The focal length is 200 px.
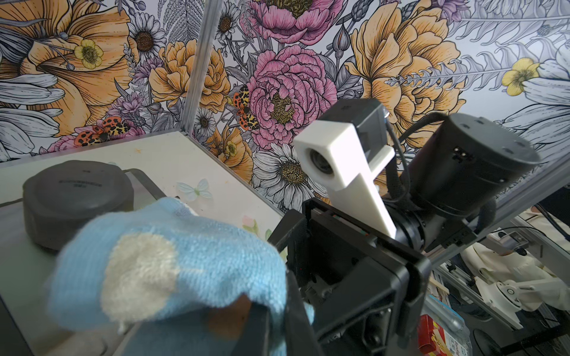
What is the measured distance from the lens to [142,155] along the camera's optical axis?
67.8 cm

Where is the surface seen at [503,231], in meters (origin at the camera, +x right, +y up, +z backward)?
(0.784, -0.195, -0.698)

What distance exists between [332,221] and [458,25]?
23.31 inches

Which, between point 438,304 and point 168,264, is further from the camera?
point 438,304

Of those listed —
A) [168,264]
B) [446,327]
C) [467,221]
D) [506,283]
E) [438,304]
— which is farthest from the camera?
[506,283]

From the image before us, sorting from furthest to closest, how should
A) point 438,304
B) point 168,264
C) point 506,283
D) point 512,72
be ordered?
1. point 506,283
2. point 438,304
3. point 512,72
4. point 168,264

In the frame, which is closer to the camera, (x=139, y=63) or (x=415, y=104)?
(x=415, y=104)

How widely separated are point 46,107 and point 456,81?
1008 millimetres

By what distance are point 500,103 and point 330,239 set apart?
608mm

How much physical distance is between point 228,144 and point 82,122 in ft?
1.490

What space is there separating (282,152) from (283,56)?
30.3 centimetres

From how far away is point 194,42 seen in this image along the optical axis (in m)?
0.732

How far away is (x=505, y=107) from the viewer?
46.5 cm

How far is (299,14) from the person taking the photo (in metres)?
0.594

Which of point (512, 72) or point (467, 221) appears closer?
point (467, 221)

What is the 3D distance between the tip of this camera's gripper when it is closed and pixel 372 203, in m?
0.079

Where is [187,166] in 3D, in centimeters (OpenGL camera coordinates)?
(-33.5, 2.0, -73.2)

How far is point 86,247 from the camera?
0.076 metres

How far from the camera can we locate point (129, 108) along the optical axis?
2.203ft

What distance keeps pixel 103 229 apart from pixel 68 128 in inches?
28.21

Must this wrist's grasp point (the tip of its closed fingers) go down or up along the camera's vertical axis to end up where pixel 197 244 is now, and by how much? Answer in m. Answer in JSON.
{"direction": "up", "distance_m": 0.026}

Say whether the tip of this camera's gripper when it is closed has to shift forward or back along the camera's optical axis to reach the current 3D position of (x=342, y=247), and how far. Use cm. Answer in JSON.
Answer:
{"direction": "forward", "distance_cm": 4.5}

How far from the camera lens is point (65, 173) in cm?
17.7

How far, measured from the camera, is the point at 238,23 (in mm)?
684

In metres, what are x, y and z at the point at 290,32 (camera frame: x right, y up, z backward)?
(0.037, 0.406, -0.619)

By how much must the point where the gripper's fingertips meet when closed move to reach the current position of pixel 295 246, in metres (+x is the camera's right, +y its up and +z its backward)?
(0.013, -0.007, -0.072)

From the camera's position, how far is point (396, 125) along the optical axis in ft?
1.875
